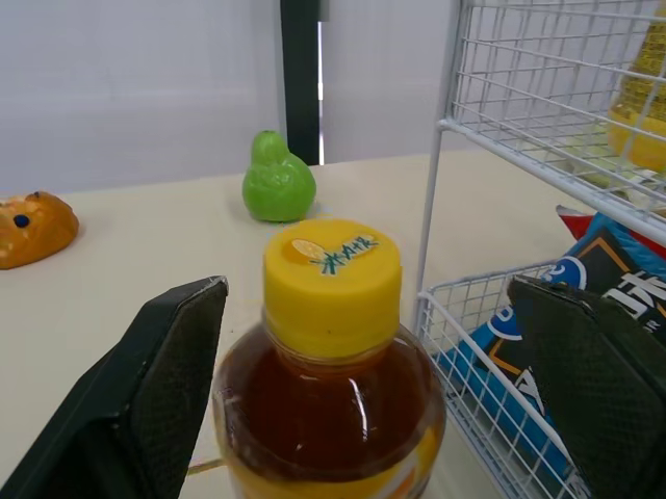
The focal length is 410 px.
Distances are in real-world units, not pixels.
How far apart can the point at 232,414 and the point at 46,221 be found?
35.3cm

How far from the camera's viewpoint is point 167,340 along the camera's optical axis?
0.07 meters

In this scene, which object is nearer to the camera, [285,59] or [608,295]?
[608,295]

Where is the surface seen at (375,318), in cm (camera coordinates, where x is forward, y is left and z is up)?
(7.5, -0.7, -1.3)

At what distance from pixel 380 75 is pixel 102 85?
1.407 ft

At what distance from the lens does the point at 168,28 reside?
0.56 m

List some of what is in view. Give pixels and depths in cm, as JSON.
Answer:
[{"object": "green pear-shaped toy", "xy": [278, 180], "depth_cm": 39.8}, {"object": "yellow cap", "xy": [333, 296], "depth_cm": 6.9}]

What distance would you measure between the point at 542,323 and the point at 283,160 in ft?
1.14

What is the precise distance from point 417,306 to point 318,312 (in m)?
0.17

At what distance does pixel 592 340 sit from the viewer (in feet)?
0.23

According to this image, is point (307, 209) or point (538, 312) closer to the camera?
point (538, 312)

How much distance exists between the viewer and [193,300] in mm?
77

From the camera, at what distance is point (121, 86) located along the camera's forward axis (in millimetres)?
571

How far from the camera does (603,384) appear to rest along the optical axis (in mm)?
68

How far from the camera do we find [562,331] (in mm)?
79

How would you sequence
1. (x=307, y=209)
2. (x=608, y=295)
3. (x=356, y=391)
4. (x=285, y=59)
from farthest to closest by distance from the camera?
(x=285, y=59) > (x=307, y=209) > (x=608, y=295) > (x=356, y=391)

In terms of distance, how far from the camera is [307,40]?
595mm

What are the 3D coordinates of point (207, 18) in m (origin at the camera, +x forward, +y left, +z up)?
(0.567, 0.179, 0.324)
